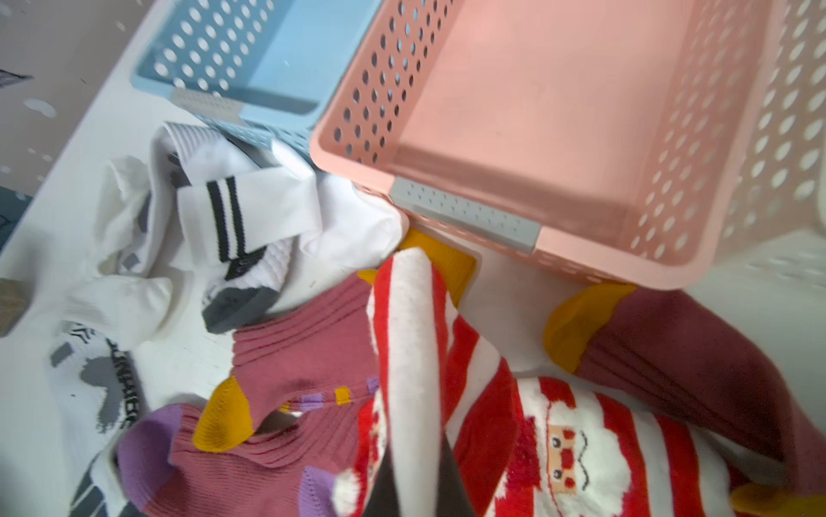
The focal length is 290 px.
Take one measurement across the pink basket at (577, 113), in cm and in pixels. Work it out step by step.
Actual span: about 21.1 cm
Edges: (361, 45), (743, 157)
Span in the image = sqrt((743 - 361)^2 + (157 - 45)^2) = 398 px
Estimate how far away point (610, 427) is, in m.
0.17
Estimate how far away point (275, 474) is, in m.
0.20
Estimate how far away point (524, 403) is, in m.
0.18
